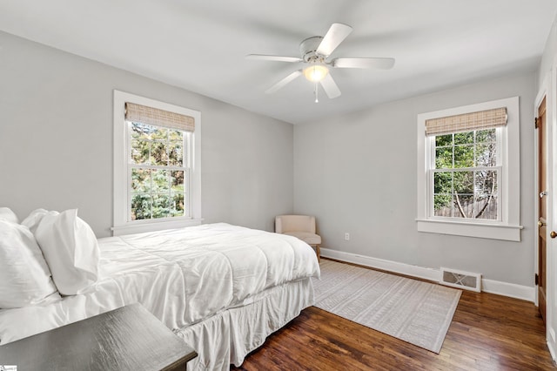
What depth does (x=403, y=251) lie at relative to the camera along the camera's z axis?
3.59 m

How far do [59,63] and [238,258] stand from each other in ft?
8.11

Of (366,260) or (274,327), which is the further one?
(366,260)

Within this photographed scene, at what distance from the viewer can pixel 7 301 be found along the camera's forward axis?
3.41 ft

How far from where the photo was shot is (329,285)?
10.4 ft

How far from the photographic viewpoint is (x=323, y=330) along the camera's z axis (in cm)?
219

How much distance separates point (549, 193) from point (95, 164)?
4005 millimetres

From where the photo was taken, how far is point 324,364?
1.76m

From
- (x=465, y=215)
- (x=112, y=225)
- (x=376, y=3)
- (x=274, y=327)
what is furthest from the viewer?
(x=465, y=215)

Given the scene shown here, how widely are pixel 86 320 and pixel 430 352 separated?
2.25 m

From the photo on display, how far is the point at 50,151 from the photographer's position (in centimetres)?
228

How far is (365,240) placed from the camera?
3973 millimetres

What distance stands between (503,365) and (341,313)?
1205 mm

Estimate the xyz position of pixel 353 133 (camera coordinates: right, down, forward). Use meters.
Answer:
(1.25, -0.86, 4.11)

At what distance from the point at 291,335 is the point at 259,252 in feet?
2.56

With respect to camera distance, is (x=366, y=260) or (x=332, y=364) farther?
(x=366, y=260)

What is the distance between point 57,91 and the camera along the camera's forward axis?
2307mm

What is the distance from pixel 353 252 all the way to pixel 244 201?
197cm

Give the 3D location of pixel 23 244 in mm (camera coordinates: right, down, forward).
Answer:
(-1181, 272, 1151)

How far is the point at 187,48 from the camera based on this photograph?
2.31 meters

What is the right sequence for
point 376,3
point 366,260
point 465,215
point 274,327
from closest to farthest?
point 376,3
point 274,327
point 465,215
point 366,260

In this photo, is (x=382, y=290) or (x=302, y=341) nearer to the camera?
(x=302, y=341)

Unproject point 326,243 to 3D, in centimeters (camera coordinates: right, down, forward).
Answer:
(87, 104, 446)
